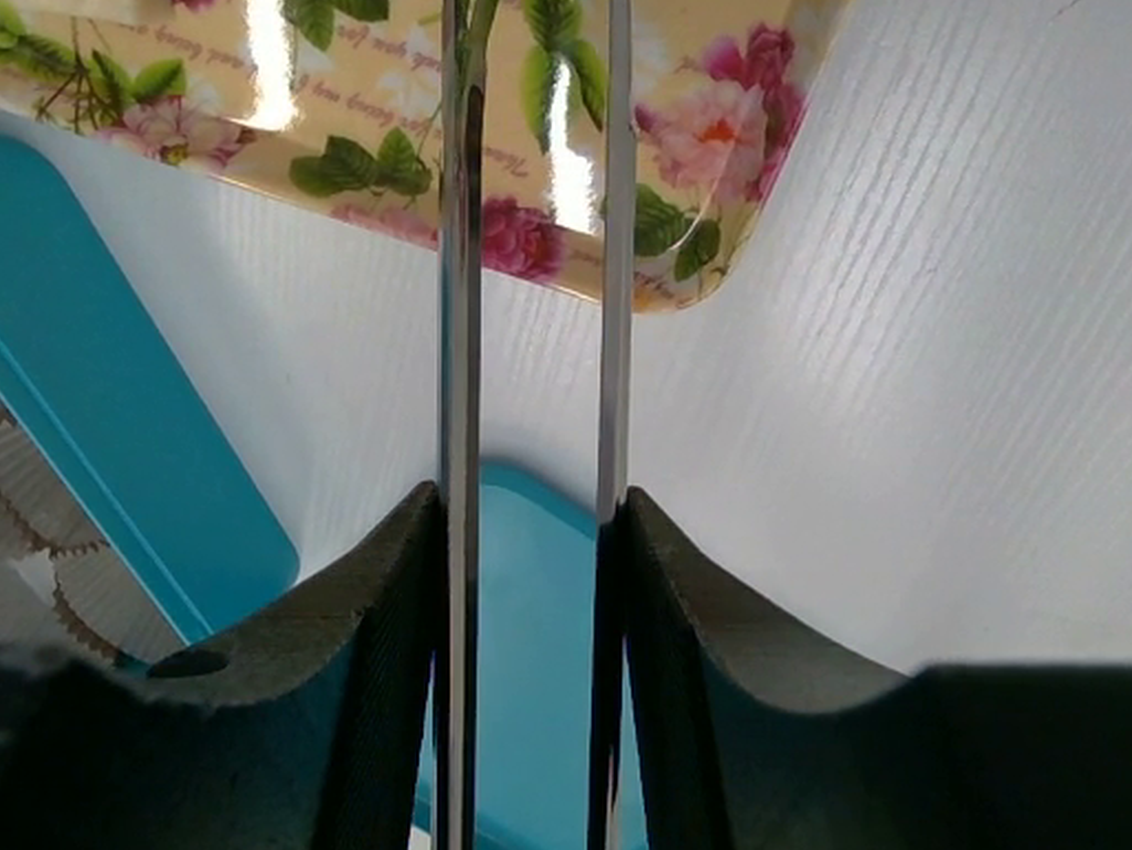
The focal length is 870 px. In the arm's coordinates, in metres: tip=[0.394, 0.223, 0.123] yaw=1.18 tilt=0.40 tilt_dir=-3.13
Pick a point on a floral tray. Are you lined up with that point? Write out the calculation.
Floral tray: at (290, 76)
Spot straight below the gripper: (591, 299)
Offset right in the picture ≈ -0.080 m
Offset up in the picture ≈ 0.052 m
Picture right, in the arm's axes = (cos(yaw), sin(yaw)) = (cos(1.18), sin(1.18)) = (0.381, 0.925)
Picture up, in the arm's axes = (-sin(yaw), cos(yaw)) = (-0.925, 0.381)
Move = offset right × picture right + offset up × picture up = -0.080 × (0.381, 0.925) + 0.052 × (-0.925, 0.381) = (-0.079, -0.054) m
Goal = tip + move = (0.394, 0.223) + (-0.079, -0.054) = (0.315, 0.169) m
Distance to move = √((-0.079)² + (-0.054)²) = 0.096 m
Lined up (within 0.02 m)? 0.096 ≥ 0.02, so no
